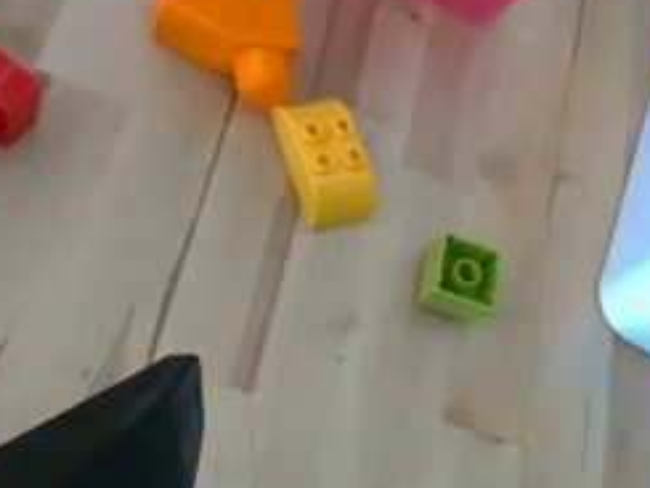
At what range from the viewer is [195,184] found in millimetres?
392

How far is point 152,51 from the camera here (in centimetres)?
40.9

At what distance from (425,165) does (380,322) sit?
90 millimetres

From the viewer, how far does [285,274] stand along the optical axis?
1.283ft

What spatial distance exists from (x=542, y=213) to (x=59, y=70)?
9.82 inches

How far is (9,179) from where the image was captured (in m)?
0.365

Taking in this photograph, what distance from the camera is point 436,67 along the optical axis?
46.4 cm

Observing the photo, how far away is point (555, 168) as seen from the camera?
1.536ft

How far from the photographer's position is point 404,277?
1.349ft

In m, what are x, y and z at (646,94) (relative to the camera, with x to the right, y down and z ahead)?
(0.199, -0.093, 0.515)

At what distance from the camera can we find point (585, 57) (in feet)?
1.667

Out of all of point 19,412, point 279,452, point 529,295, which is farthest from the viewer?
point 529,295

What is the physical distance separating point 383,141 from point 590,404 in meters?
0.168

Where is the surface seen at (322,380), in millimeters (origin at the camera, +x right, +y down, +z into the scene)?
(0, 60, 379)

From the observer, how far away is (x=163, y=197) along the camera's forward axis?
0.385m

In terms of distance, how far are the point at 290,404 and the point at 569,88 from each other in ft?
0.839

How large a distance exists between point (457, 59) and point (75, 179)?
0.713 feet

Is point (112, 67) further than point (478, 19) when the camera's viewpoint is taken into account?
No

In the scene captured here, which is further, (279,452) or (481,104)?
(481,104)

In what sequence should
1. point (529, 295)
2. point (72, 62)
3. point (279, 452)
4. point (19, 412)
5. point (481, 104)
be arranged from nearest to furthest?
point (19, 412) → point (279, 452) → point (72, 62) → point (529, 295) → point (481, 104)

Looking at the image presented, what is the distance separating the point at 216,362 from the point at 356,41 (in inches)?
7.43

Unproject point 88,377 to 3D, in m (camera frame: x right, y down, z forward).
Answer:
(-0.092, 0.053, 0.347)
